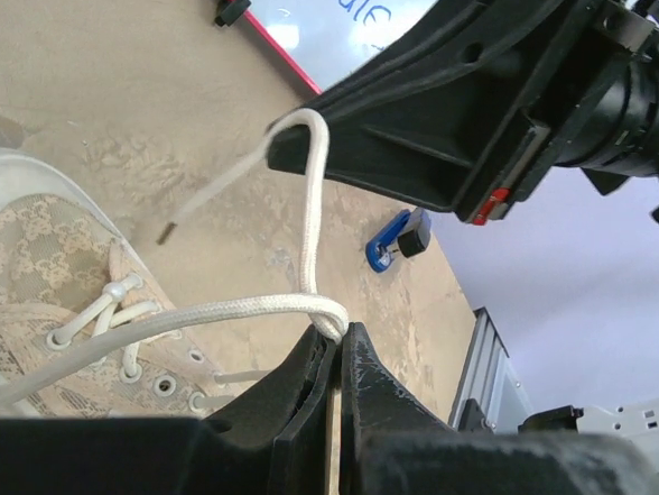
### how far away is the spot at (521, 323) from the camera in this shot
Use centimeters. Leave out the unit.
75.7

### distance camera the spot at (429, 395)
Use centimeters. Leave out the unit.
54.6

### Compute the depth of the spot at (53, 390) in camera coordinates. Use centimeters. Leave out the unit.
19.8

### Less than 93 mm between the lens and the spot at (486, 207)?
No

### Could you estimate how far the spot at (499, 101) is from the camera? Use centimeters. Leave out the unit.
17.4

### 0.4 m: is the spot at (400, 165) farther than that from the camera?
No

